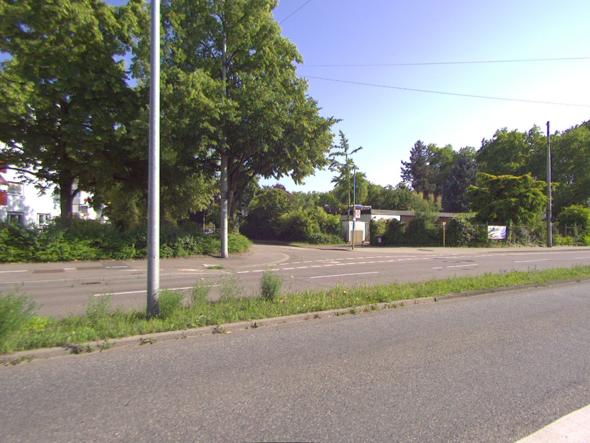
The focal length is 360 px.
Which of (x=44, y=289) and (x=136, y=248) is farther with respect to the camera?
(x=136, y=248)

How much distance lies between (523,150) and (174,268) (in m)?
78.6

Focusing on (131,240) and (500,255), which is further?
(500,255)

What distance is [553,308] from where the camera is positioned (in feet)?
22.0

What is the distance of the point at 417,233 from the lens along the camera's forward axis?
30512 millimetres

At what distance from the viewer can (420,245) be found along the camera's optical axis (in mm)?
28524

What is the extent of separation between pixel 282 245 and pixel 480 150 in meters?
63.8

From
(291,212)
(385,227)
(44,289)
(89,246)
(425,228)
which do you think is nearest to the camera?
(44,289)

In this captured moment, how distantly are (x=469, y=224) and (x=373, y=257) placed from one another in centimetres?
1535

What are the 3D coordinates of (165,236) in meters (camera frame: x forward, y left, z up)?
(16.92, 6.08, -0.66)

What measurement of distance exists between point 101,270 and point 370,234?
2532cm

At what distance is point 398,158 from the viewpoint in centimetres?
7486

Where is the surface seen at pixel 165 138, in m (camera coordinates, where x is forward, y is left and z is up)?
(14.93, 5.40, 3.28)

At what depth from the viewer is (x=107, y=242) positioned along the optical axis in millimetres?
15691

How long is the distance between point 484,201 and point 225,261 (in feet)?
83.2

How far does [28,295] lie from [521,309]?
10.3 meters

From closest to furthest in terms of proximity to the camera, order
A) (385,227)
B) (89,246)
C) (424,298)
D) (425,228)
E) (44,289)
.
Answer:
(424,298), (44,289), (89,246), (425,228), (385,227)

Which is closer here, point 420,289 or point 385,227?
point 420,289

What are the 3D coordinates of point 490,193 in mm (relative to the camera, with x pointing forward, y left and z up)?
(32644, -17303, 2384)

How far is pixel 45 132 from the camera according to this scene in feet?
67.7

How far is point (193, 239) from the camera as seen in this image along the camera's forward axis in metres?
17.9

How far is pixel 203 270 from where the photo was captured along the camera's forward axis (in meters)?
12.9

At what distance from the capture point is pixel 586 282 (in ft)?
32.8
